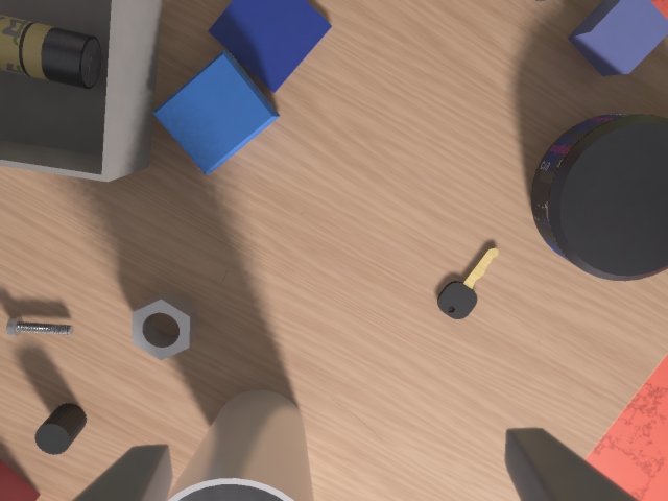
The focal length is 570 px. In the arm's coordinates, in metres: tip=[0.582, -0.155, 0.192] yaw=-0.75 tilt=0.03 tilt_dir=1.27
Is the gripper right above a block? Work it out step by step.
Block: pixel (216, 113)
Spot straight below the gripper: (332, 192)
Error right in the image ≈ -0.056 m
Error up in the image ≈ 0.046 m
Image right, in the arm's axes = (cos(yaw), sin(yaw)) = (cos(-0.75), sin(-0.75)) = (0.732, -0.682)
Image up, in the arm's axes = (-sin(yaw), cos(yaw)) = (0.682, 0.732)
Move = error right × image right + error up × image up = -0.056 × (0.732, -0.682) + 0.046 × (0.682, 0.732) = (-0.010, 0.072) m
Goal = tip + move = (0.582, -0.155) + (-0.010, 0.072) = (0.572, -0.083) m
Distance to move = √((-0.010)² + 0.072²) = 0.073 m
Lined up (within 0.02 m)? 0.073 ≥ 0.02, so no
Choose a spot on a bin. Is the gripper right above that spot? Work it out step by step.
Bin: pixel (76, 115)
Spot straight below the gripper: (332, 192)
Error right in the image ≈ -0.135 m
Error up in the image ≈ 0.048 m
Image right, in the arm's axes = (cos(yaw), sin(yaw)) = (cos(-0.75), sin(-0.75)) = (0.732, -0.682)
Image up, in the arm's axes = (-sin(yaw), cos(yaw)) = (0.682, 0.732)
Move = error right × image right + error up × image up = -0.135 × (0.732, -0.682) + 0.048 × (0.682, 0.732) = (-0.066, 0.127) m
Goal = tip + move = (0.582, -0.155) + (-0.066, 0.127) = (0.516, -0.028) m
Distance to move = √((-0.066)² + 0.127²) = 0.143 m
Lined up (within 0.02 m)? 0.143 ≥ 0.02, so no
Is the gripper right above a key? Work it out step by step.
Key: pixel (463, 289)
Spot straight below the gripper: (332, 192)
Error right in the image ≈ 0.073 m
Error up in the image ≈ -0.059 m
Image right, in the arm's axes = (cos(yaw), sin(yaw)) = (cos(-0.75), sin(-0.75)) = (0.732, -0.682)
Image up, in the arm's axes = (-sin(yaw), cos(yaw)) = (0.682, 0.732)
Move = error right × image right + error up × image up = 0.073 × (0.732, -0.682) + (-0.059) × (0.682, 0.732) = (0.013, -0.093) m
Goal = tip + move = (0.582, -0.155) + (0.013, -0.093) = (0.595, -0.248) m
Distance to move = √(0.013² + (-0.093)²) = 0.094 m
Lined up (within 0.02 m)? 0.094 ≥ 0.02, so no
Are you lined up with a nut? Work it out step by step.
Nut: pixel (158, 339)
Spot straight below the gripper: (332, 192)
Error right in the image ≈ -0.105 m
Error up in the image ≈ -0.080 m
Image right, in the arm's axes = (cos(yaw), sin(yaw)) = (cos(-0.75), sin(-0.75)) = (0.732, -0.682)
Image up, in the arm's axes = (-sin(yaw), cos(yaw)) = (0.682, 0.732)
Move = error right × image right + error up × image up = -0.105 × (0.732, -0.682) + (-0.080) × (0.682, 0.732) = (-0.131, 0.013) m
Goal = tip + move = (0.582, -0.155) + (-0.131, 0.013) = (0.451, -0.142) m
Distance to move = √((-0.131)² + 0.013²) = 0.132 m
Lined up (within 0.02 m)? 0.132 ≥ 0.02, so no
